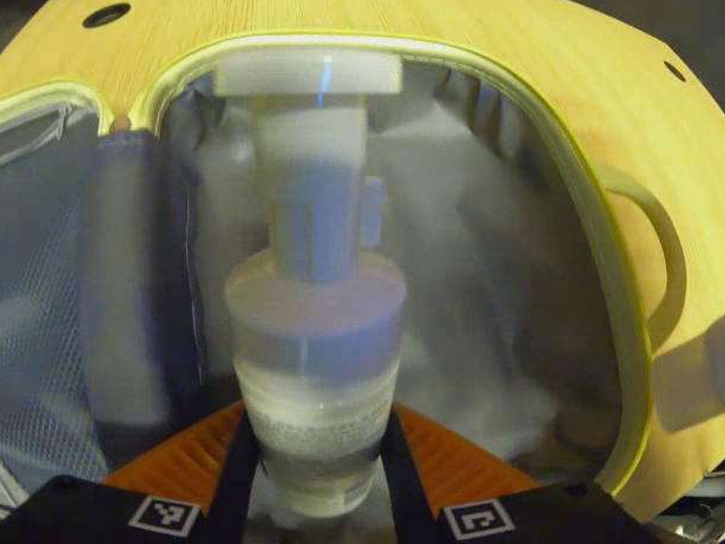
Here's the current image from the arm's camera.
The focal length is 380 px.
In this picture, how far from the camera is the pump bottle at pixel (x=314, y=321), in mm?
It's about 82 millimeters away.
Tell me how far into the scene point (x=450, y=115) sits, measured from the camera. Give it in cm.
Roughly 23.5 centimeters.
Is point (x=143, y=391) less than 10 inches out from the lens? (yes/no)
Yes
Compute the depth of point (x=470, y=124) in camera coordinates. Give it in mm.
It's 233 millimeters away.
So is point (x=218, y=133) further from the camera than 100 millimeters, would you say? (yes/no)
Yes
